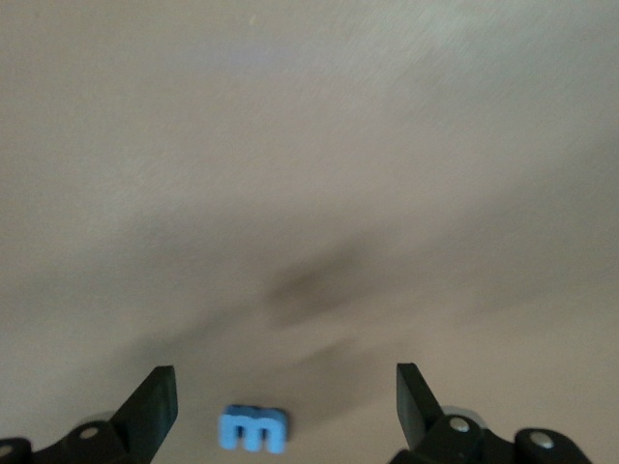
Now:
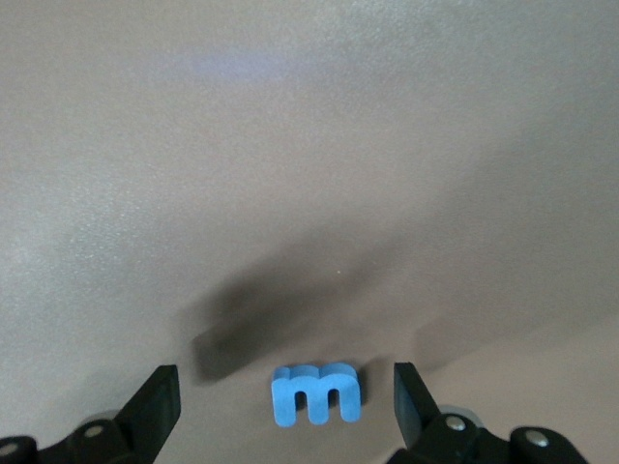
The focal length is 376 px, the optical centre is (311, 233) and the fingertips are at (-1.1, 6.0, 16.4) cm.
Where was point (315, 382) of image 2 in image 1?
[252, 421]
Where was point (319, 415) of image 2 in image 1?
[253, 445]
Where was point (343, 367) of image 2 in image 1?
[275, 414]
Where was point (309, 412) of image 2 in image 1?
[245, 442]
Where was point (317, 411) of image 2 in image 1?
[251, 442]
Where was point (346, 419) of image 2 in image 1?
[273, 451]
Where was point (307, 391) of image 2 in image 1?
[245, 427]
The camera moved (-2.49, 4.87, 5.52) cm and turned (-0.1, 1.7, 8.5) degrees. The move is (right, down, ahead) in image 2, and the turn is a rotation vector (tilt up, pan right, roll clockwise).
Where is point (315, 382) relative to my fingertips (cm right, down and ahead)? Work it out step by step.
Same point in image 1: (252, 421)
Lens distortion: small
With the camera's turn undone = (252, 421) rotated by (0.1, -1.7, -8.5) degrees = (269, 428)
Shift in x = 269 − 315 = -46 px
Pixels from centre = 269 − 311 = -42 px
Depth = (focal length × move right − pixels from centre × move ahead) ÷ shift = (376 × (-2.49) − (-42) × 5.52) ÷ (-46) = (-936.24 − (-231.84)) ÷ (-46) = -704.4 ÷ (-46) = 15.3 cm
Right of the camera = (x − centre x) × depth ÷ focal length = (315 − 311) × 15.3 ÷ 376 = 0.2 cm
Down from the camera = (y − centre y) × depth ÷ focal length = (382 − 233) × 15.3 ÷ 376 = 6.1 cm
Offset = (right, down, depth) − fingertips = (0.2, 6.1, 15.3) − (-1.1, 6.0, 16.4) = (1.3, 0.1, -1.1) cm
Between the fingers? yes
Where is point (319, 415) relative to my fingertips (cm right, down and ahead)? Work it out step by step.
Same point in image 1: (253, 445)
Lens distortion: small
With the camera's turn undone = (253, 445) rotated by (0.1, -1.7, -8.5) degrees = (274, 452)
Shift in x = 274 − 319 = -45 px
Pixels from centre = 274 − 311 = -37 px
Depth = (focal length × move right − pixels from centre × move ahead) ÷ shift = (376 × (-2.49) − (-37) × 5.52) ÷ (-45) = (-936.24 − (-204.24)) ÷ (-45) = -732 ÷ (-45) = 16.3 cm
Right of the camera = (x − centre x) × depth ÷ focal length = (319 − 311) × 16.3 ÷ 376 = 0.3 cm
Down from the camera = (y − centre y) × depth ÷ focal length = (415 − 233) × 16.3 ÷ 376 = 7.9 cm
Offset = (right, down, depth) − fingertips = (0.3, 7.9, 16.3) − (-1.1, 6.0, 16.4) = (1.4, 1.9, -0.1) cm
Between the fingers? no
